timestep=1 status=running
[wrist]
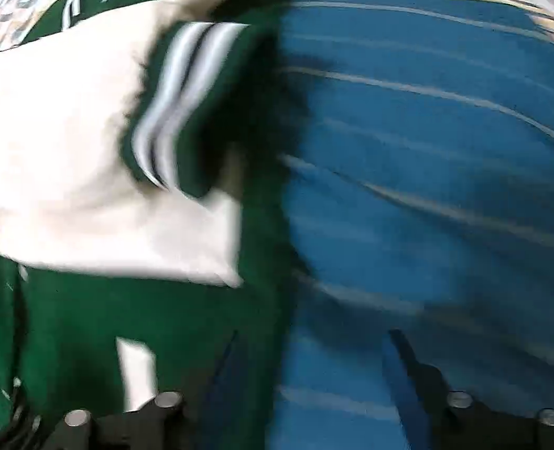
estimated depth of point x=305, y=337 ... 14 cm
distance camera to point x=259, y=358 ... 14 cm
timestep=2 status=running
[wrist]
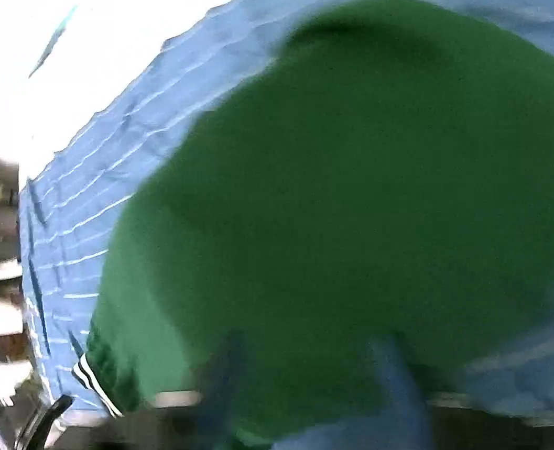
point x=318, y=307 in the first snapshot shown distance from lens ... 14 cm
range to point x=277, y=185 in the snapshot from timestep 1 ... 15 cm
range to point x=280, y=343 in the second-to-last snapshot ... 14 cm
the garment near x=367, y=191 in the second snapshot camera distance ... 18 cm
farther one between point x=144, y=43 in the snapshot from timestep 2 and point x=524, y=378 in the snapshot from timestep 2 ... point x=144, y=43 in the snapshot from timestep 2
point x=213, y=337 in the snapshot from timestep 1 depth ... 15 cm
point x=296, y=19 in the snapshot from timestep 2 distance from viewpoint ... 26 cm
